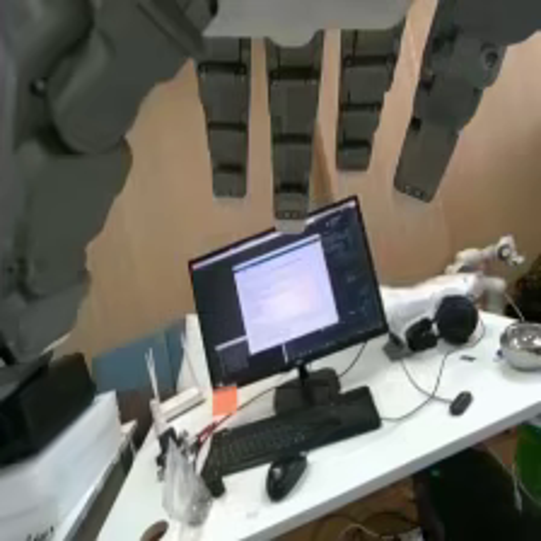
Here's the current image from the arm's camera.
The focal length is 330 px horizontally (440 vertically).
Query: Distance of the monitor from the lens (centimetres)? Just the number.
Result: 99.2
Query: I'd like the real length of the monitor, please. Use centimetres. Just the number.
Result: 52.5
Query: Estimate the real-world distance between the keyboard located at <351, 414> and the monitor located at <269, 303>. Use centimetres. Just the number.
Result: 33.4
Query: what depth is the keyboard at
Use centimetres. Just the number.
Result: 81.0
